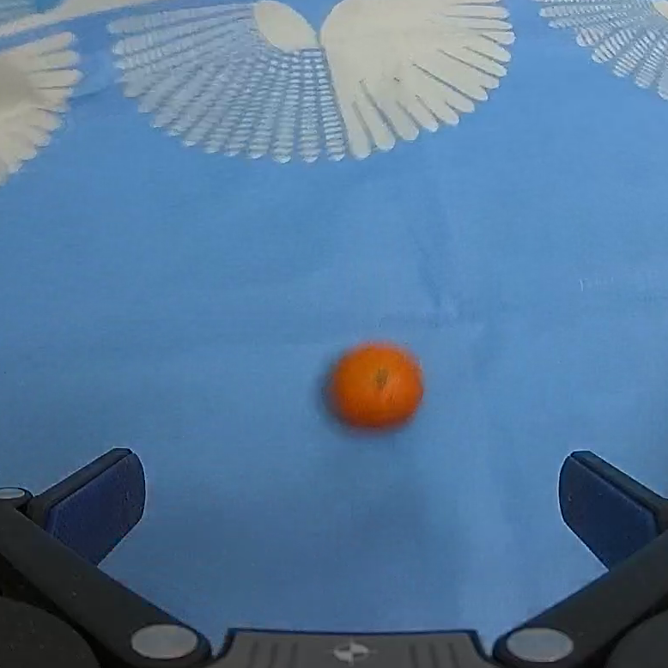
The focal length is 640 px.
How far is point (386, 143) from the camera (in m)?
0.357
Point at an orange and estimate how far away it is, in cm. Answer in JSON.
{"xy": [377, 380], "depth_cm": 25.6}
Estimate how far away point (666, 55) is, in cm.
39.4
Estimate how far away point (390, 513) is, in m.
0.246
